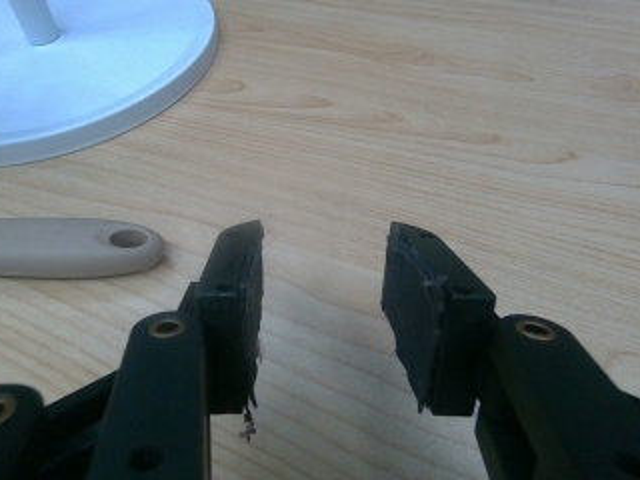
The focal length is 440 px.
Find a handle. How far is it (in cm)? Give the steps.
Location: (3, 247)
Edges: (11, 219), (11, 275)
Apparent size = 275 − 219 = 56 px
Physical size ≈ 2.1 cm
Distance = focal length × physical size / apparent size = 440 × 2.1 / 56 = 16.5 cm
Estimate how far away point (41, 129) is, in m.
0.208
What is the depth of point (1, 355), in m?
0.148
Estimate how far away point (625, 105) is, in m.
0.218
